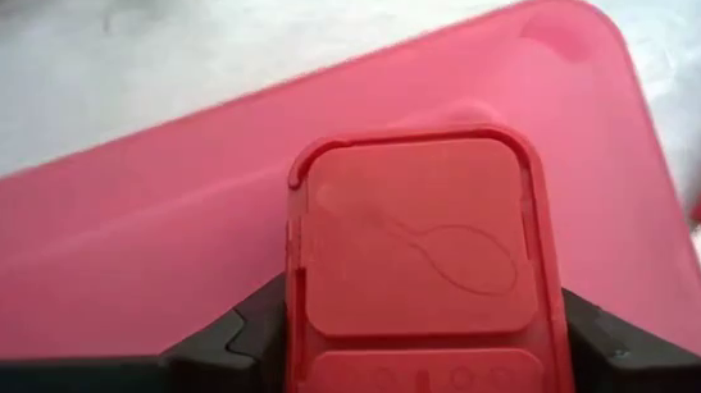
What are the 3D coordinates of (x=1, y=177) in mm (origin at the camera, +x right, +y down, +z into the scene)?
(-151, -8, 186)

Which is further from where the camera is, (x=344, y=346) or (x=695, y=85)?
(x=695, y=85)

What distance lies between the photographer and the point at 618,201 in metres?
0.174

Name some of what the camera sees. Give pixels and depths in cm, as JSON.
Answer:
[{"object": "red box", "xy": [418, 250], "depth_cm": 7.4}]

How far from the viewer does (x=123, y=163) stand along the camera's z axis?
0.181 m

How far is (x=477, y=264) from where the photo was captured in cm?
7.2

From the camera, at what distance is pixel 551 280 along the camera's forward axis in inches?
2.81

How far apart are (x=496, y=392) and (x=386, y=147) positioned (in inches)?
1.90

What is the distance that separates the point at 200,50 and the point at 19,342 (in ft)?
0.473

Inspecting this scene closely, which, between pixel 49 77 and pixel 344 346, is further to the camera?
pixel 49 77

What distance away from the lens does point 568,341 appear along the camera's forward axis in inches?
2.63

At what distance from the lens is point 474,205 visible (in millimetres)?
76

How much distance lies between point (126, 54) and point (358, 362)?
0.583 ft

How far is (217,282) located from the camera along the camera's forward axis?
0.177m

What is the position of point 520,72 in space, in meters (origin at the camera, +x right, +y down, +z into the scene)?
(0.074, -0.054, 0.176)

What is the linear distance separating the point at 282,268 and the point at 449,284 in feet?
0.375

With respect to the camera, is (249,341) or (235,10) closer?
(249,341)

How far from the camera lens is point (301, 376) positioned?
71 millimetres
